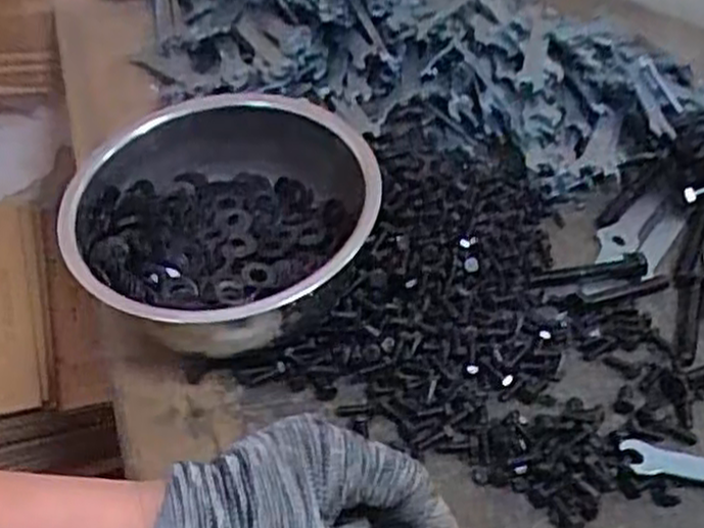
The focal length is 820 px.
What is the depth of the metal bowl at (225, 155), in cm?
46.6
